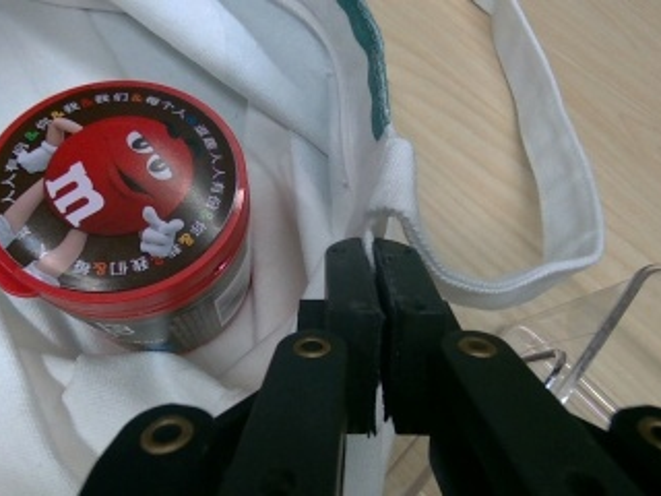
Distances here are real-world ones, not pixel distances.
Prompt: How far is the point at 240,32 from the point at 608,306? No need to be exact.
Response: 20 cm

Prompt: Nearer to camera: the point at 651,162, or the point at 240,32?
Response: the point at 240,32

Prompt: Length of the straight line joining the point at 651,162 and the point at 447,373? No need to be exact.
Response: 24 cm

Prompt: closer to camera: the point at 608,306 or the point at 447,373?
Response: the point at 447,373

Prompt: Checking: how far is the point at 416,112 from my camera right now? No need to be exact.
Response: 23 cm

